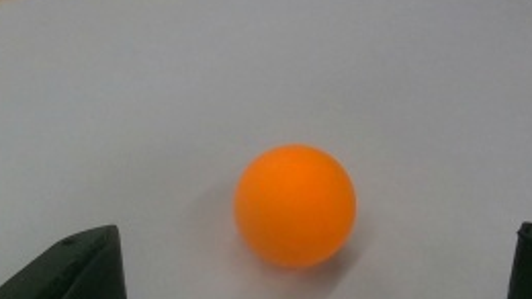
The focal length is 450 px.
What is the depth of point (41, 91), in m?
0.202
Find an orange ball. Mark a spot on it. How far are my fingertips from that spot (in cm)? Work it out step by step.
Where the fingertips would meet: at (310, 246), depth ≈ 11.4 cm
Orange ball: at (295, 205), depth ≈ 13.1 cm
Forward = object depth − fingertip depth = 13.1 − 11.4 = 1.7 cm
Right of the fingertips ≈ -0.3 cm
Down from the fingertips ≈ -1.1 cm
Total distance = √(forward² + right² + down²) = √(1.7² + (-0.3)² + (-1.1)²) = 2.0 cm
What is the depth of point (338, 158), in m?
0.194
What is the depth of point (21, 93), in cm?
20.0
